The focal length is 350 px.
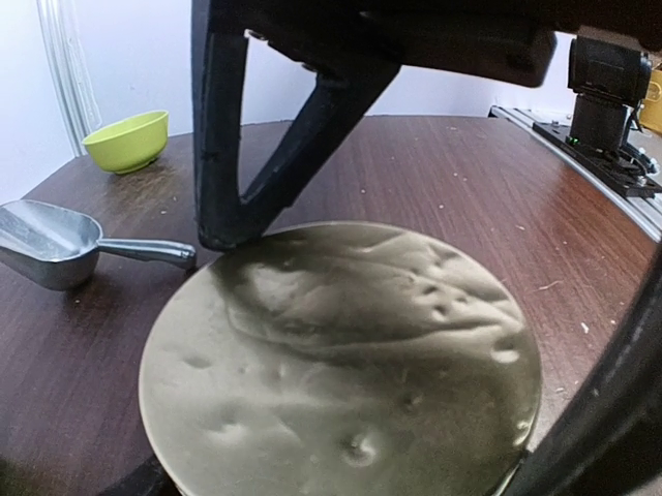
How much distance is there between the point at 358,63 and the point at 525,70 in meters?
0.048

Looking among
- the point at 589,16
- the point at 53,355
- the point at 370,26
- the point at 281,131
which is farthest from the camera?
the point at 281,131

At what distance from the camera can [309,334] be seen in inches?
2.66

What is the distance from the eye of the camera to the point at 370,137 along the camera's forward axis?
0.368 meters

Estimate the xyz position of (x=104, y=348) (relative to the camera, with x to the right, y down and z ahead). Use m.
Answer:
(-0.119, 0.046, 0.146)

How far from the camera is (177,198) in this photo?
0.276m

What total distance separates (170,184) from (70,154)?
391 mm

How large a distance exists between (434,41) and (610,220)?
236 mm

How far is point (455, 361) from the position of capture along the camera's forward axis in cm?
6.0

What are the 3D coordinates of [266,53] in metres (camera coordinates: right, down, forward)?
(-0.110, -0.309, 0.453)

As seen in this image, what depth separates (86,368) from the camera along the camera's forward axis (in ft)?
0.442

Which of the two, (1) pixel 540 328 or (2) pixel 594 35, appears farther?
(1) pixel 540 328

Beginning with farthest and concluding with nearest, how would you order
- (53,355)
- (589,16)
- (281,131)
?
(281,131), (53,355), (589,16)

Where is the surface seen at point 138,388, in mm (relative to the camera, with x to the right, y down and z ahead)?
(-89, 57, 128)

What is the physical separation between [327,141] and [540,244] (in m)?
0.166

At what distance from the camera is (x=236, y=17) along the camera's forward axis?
64 mm

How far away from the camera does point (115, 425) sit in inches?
4.44

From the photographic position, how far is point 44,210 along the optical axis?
7.04 inches

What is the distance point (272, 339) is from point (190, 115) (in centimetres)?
55.7

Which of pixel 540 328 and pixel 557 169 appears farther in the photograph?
pixel 557 169

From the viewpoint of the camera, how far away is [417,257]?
84mm

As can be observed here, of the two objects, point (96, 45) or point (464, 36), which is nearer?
point (464, 36)
